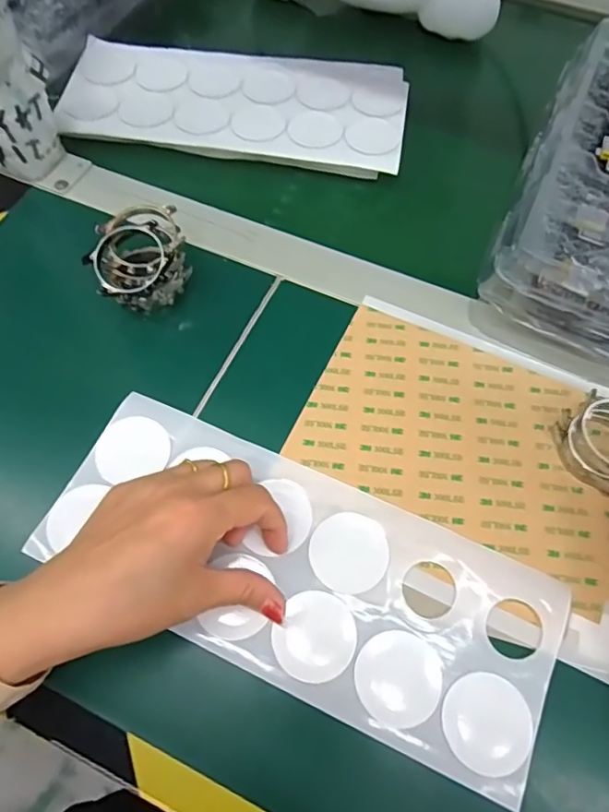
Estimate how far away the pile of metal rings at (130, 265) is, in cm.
36.6
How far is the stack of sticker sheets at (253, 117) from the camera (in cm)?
45.9
